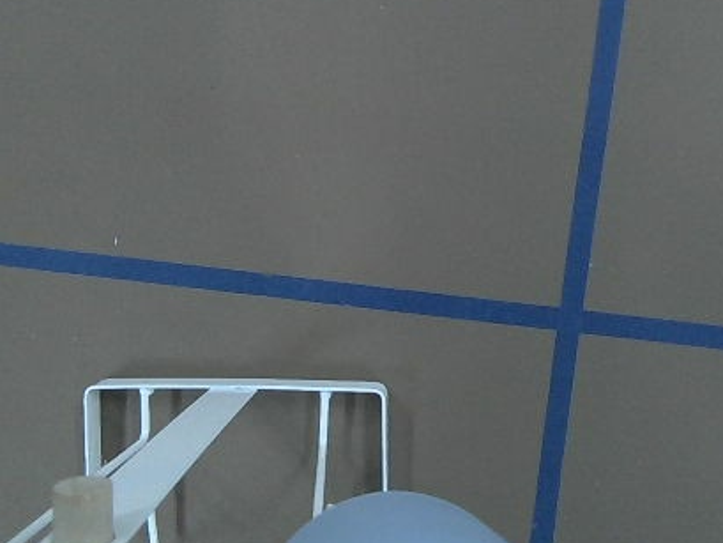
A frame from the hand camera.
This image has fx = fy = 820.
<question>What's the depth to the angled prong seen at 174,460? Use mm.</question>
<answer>255 mm</answer>
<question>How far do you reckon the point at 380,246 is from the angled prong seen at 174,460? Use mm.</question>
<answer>139 mm</answer>
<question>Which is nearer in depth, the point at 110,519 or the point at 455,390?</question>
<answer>the point at 110,519</answer>
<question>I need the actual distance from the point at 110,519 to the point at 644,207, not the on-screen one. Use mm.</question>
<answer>247 mm</answer>
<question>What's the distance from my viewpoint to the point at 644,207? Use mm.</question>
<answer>343 mm</answer>
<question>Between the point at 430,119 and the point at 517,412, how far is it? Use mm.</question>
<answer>132 mm</answer>
